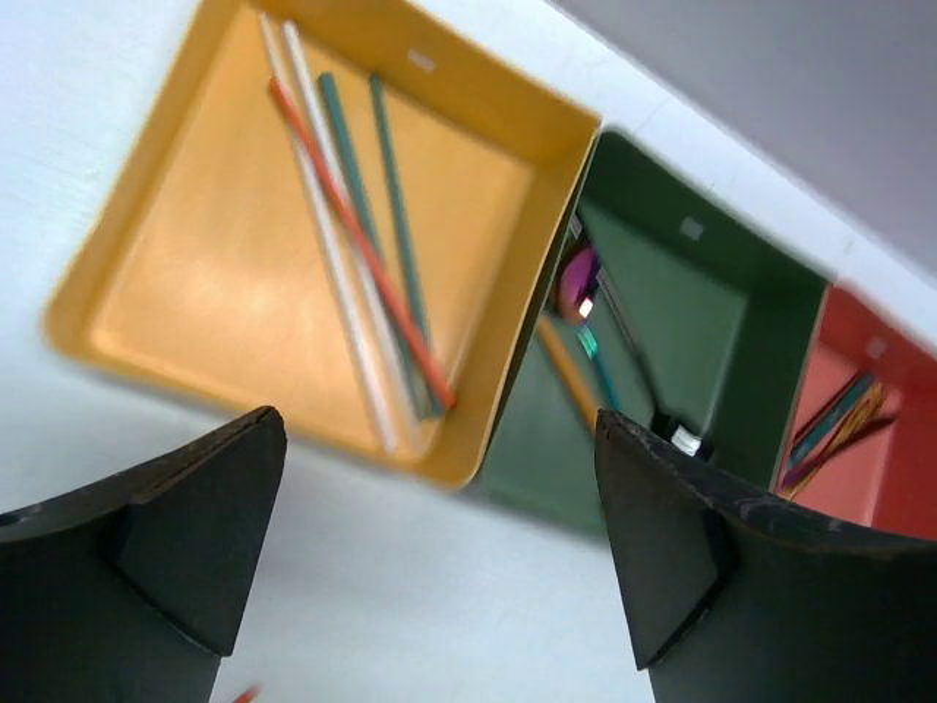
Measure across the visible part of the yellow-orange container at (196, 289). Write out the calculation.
True size ~ 18.4 cm
Edge pixels: (138, 145), (537, 283)
Apparent size = sqrt((537 - 138)**2 + (283 - 145)**2) = 422 px
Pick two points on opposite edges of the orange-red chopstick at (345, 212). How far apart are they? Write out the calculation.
True size ~ 19.1 cm
Edge pixels: (272, 78), (450, 405)
Apparent size = sqrt((450 - 272)**2 + (405 - 78)**2) = 372 px
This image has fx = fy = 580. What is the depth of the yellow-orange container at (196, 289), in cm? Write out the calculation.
Distance = focal length * true size / apparent size = 580 * 18.4 / 422 = 25.3 cm
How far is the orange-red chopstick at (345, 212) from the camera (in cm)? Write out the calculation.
Distance = focal length * true size / apparent size = 580 * 19.1 / 372 = 29.8 cm
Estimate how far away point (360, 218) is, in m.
0.303
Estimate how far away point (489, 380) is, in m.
0.280
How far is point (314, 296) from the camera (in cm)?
29.5
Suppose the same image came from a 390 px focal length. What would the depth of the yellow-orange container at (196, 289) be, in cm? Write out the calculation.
Distance = focal length * true size / apparent size = 390 * 18.4 / 422 = 17.0 cm
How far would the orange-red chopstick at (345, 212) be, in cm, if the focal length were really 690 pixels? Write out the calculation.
Distance = focal length * true size / apparent size = 690 * 19.1 / 372 = 35.4 cm
